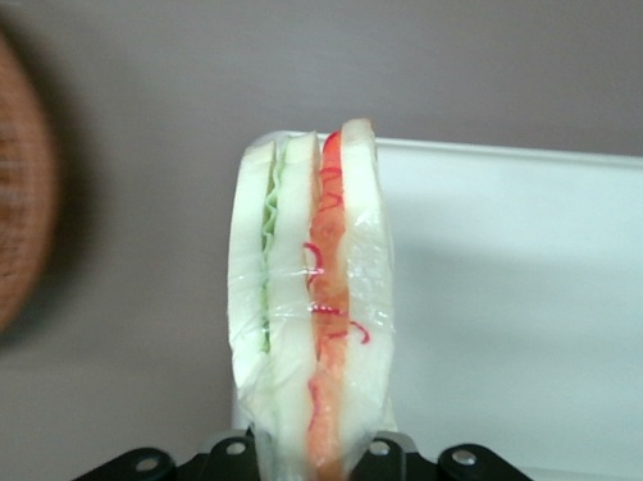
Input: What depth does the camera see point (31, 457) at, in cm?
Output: Estimated at 43.5 centimetres.
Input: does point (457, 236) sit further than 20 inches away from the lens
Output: no
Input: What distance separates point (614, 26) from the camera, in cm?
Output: 32.6 centimetres.
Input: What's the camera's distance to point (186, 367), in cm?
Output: It's roughly 40.4 centimetres from the lens.
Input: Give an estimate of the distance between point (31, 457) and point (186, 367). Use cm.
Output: Close to 16.6 centimetres.
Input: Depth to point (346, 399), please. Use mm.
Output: 127 millimetres, roughly.
